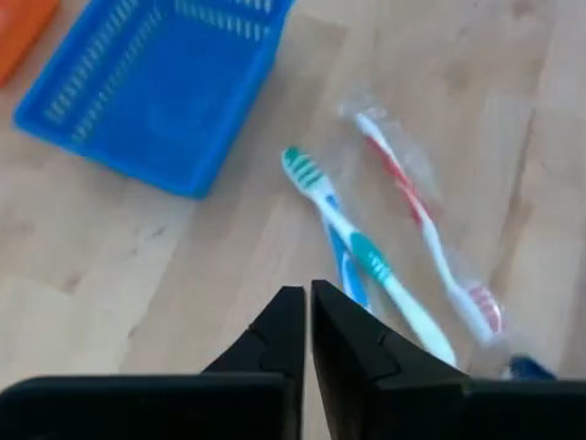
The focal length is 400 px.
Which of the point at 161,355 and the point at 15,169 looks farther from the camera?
the point at 15,169

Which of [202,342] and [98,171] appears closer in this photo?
[202,342]

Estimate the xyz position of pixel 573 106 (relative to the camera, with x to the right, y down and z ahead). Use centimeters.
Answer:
(18.7, -7.6, 27.5)

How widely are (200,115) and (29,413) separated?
250 mm

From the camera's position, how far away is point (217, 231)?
243mm

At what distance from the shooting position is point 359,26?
0.293 m

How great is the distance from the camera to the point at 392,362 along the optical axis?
2.52 inches

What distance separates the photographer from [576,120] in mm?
272

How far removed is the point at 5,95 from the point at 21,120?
0.100m

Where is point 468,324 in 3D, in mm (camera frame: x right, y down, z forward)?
(99, 60, 230)

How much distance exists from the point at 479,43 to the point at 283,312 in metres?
0.286

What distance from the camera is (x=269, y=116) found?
0.268 meters

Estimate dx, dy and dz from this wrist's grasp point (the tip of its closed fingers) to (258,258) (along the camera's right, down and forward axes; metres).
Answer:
(-0.024, 0.003, 0.129)

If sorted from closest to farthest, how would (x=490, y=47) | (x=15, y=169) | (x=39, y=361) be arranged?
1. (x=39, y=361)
2. (x=15, y=169)
3. (x=490, y=47)

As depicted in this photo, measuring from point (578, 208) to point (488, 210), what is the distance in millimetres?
55

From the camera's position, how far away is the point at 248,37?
0.923 ft

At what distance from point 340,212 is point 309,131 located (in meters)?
0.061

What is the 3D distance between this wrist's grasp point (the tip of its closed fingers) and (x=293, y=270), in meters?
0.128

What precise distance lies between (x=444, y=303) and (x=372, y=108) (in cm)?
13.4

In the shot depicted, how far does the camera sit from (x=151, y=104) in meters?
0.267

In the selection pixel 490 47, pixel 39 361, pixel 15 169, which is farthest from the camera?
pixel 490 47

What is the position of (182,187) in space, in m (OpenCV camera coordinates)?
(-0.054, -0.016, 0.191)

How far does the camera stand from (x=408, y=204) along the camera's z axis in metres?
0.252

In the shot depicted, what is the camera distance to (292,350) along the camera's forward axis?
6.7cm

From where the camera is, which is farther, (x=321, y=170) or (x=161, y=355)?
(x=321, y=170)

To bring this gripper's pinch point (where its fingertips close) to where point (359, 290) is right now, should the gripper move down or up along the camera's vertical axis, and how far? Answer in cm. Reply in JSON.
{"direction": "down", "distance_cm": 2.0}

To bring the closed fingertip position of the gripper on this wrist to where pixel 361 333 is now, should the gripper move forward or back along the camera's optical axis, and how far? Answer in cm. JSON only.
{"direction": "back", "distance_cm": 3.5}
